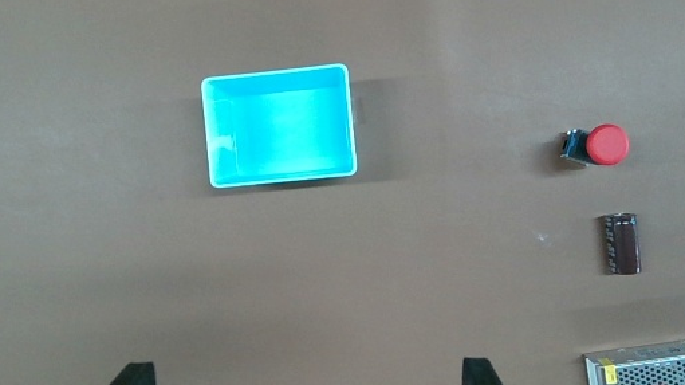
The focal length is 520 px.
Prompt: With the gripper opened to 20 mm, will the red button at [606, 140] fit between the fingers? Reply YES or NO.
Response: NO

